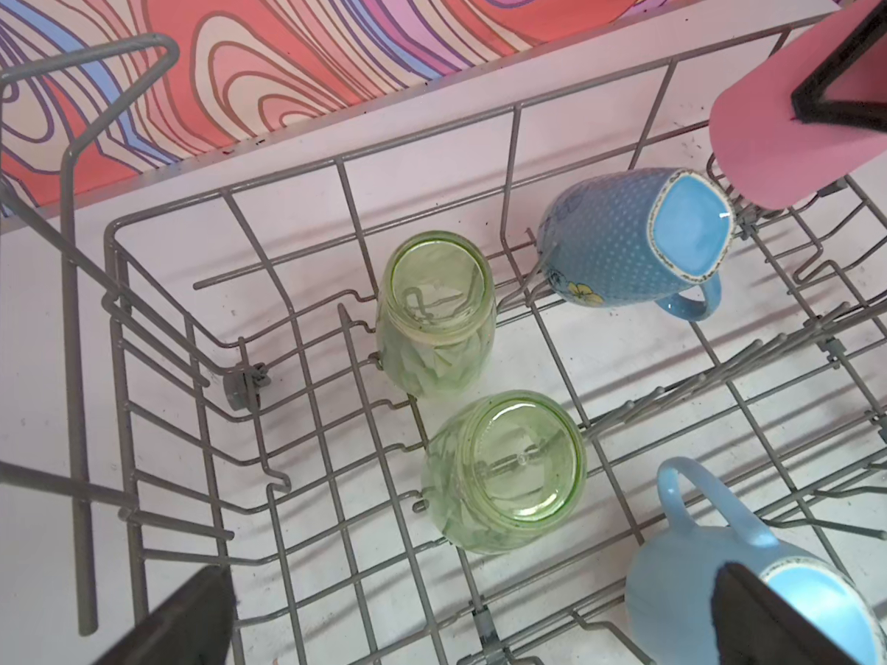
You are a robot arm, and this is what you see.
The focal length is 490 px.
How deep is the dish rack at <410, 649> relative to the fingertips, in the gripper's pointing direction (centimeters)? 12.7 centimeters
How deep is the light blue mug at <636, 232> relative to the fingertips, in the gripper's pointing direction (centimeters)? 18.0 centimeters
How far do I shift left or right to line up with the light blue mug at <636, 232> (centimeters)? right by 8.7 centimeters
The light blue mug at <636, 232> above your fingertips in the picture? yes
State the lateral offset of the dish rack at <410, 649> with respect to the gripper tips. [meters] left by 0.036 meters
